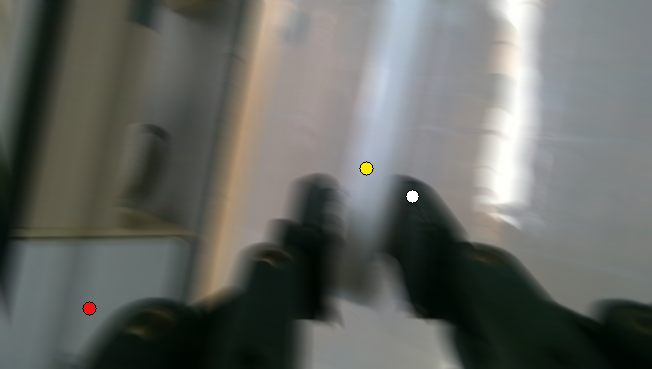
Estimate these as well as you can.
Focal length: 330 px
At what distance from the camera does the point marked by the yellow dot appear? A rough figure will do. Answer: 10cm
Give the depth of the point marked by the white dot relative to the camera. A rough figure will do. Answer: 10cm
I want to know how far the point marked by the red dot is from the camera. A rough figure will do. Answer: 119cm
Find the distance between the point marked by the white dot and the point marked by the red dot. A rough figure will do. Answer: 147cm
